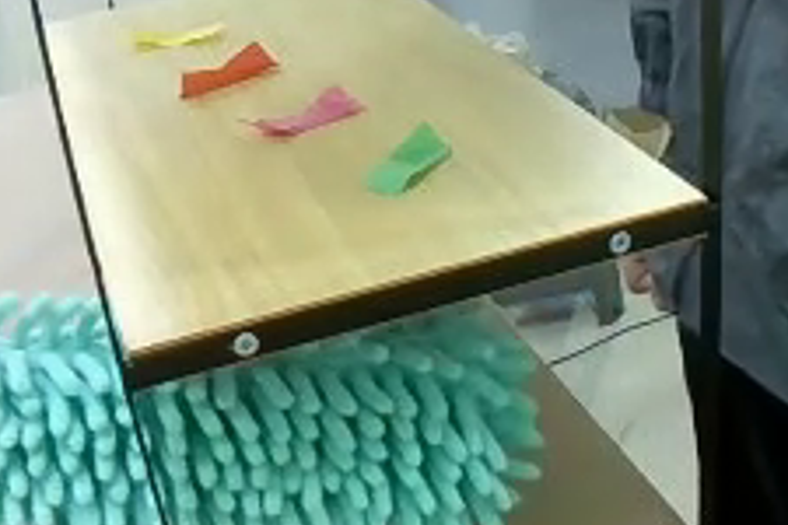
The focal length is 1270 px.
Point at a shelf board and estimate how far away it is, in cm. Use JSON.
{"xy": [229, 236], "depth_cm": 43.5}
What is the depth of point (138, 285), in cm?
40.5
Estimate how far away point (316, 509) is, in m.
0.442
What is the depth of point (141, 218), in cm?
45.0
